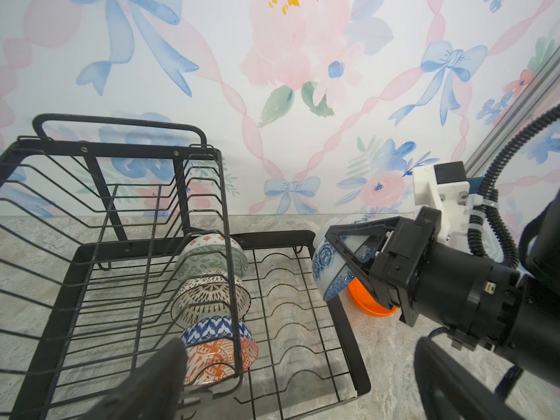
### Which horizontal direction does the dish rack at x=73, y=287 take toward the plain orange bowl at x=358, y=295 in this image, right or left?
right

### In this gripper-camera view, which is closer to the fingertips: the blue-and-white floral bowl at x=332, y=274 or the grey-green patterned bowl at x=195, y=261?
the blue-and-white floral bowl

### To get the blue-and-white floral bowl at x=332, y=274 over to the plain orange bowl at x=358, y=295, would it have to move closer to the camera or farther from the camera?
farther

